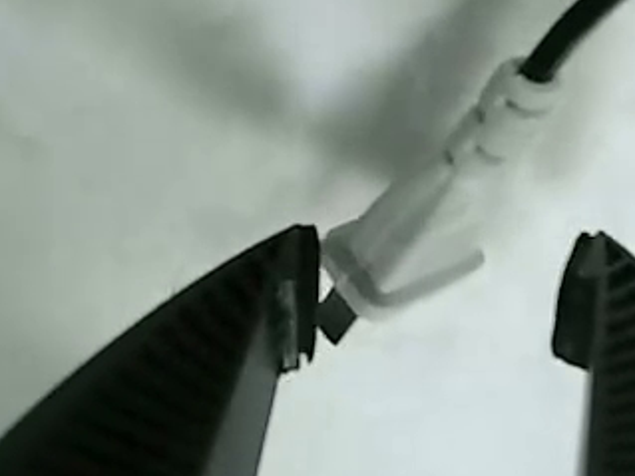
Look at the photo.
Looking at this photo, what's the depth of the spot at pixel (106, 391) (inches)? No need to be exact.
Roughly 4 inches from the viewpoint.
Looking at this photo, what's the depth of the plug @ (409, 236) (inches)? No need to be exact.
Roughly 5 inches from the viewpoint.
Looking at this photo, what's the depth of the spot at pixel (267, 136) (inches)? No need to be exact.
Roughly 5 inches from the viewpoint.
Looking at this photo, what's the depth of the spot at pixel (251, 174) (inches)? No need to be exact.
Roughly 5 inches from the viewpoint.
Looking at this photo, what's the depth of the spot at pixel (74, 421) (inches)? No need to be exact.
Roughly 4 inches from the viewpoint.
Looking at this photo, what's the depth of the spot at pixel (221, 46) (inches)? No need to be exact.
Roughly 5 inches from the viewpoint.
